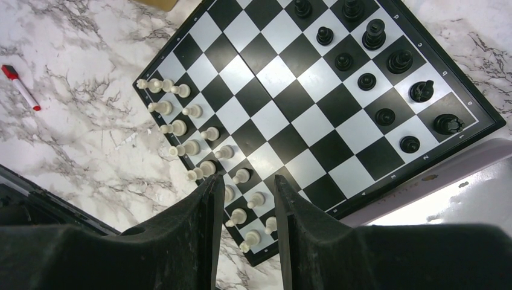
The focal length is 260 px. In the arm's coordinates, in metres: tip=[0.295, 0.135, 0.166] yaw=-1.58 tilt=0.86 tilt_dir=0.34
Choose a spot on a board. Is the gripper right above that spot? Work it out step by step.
Board: pixel (290, 111)
Spot straight below the gripper: (301, 155)
Gap right in the image ≈ -0.011 m
Gap up in the image ≈ 0.046 m
Image right, in the arm's axes = (cos(yaw), sin(yaw)) = (cos(-1.58), sin(-1.58)) = (-0.009, -1.000)
Image up, in the arm's axes = (-sin(yaw), cos(yaw)) = (1.000, -0.009)
Move = gap right × image right + gap up × image up = -0.011 × (-0.009, -1.000) + 0.046 × (1.000, -0.009) = (0.046, 0.011) m
New position = tip + move = (0.295, 0.135) + (0.046, 0.011) = (0.341, 0.146) m
Length of the move = √(0.046² + 0.011²) = 0.047 m
Lined up (within 0.02 m)? 0.047 ≥ 0.02, so no
